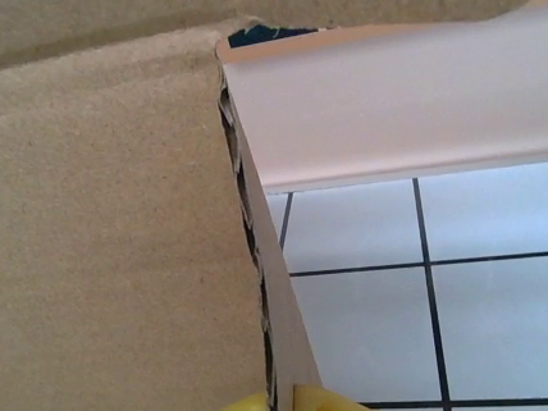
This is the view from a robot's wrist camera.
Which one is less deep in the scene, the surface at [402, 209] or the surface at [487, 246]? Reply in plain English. The surface at [487, 246] is nearer the lens.
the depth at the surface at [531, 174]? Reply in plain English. 14.4 inches from the camera.
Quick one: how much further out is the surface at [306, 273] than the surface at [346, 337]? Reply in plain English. Something like 2.0 inches.
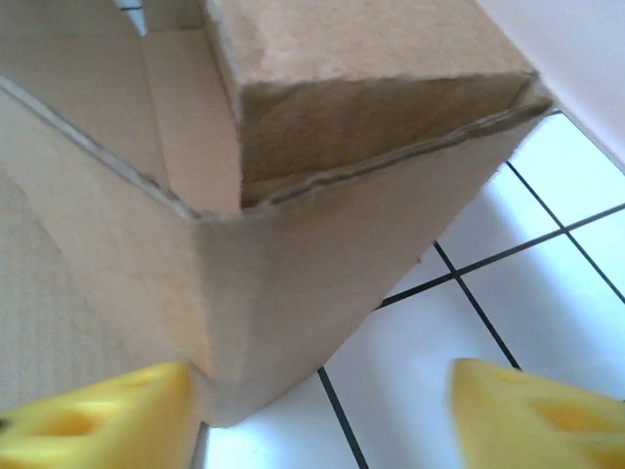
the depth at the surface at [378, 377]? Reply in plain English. 7.5 inches from the camera.
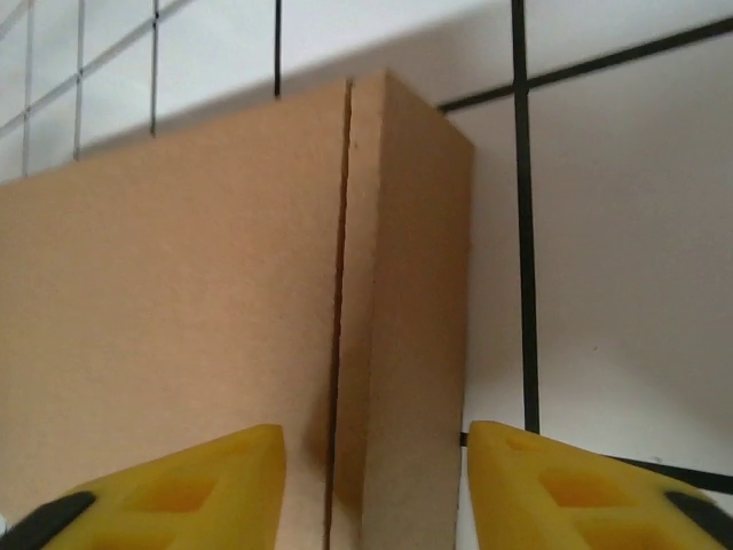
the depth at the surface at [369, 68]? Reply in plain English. 6.2 inches from the camera.
